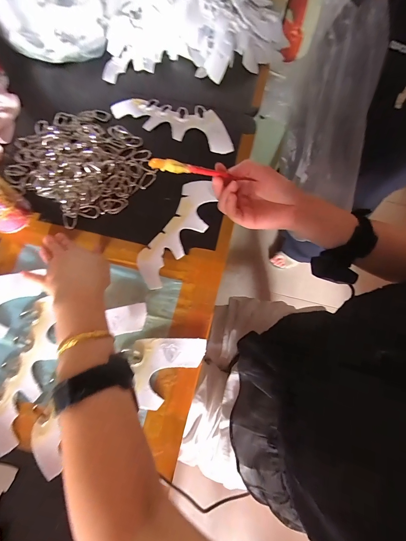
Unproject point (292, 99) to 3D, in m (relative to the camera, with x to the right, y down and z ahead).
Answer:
(0.181, -0.346, 0.503)

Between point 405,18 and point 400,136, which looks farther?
point 400,136

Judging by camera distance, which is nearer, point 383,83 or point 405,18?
point 405,18

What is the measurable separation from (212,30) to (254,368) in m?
0.584

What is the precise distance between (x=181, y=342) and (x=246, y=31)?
0.554m

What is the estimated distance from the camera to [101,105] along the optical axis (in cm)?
57.4

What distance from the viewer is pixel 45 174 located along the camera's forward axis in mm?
409

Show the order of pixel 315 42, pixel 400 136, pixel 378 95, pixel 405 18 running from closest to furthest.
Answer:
1. pixel 405 18
2. pixel 315 42
3. pixel 378 95
4. pixel 400 136

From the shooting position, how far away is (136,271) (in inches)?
14.76

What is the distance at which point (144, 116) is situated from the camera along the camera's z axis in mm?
455

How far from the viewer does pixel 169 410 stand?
0.324 metres

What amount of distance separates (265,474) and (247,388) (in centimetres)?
11.9

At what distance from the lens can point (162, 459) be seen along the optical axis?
0.307 m

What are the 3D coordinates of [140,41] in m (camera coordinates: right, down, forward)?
(-0.121, -0.448, 0.485)

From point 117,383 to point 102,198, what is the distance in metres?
0.291

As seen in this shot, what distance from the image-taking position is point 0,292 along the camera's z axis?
36.2 cm

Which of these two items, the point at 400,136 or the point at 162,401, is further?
the point at 400,136

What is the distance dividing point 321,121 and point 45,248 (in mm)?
514

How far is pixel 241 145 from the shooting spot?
0.461 metres

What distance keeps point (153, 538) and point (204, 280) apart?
264 millimetres

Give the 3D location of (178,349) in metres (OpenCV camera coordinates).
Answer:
(-0.033, 0.107, 0.336)

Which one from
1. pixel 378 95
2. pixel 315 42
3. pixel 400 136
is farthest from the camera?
pixel 400 136

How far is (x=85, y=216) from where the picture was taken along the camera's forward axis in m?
0.399
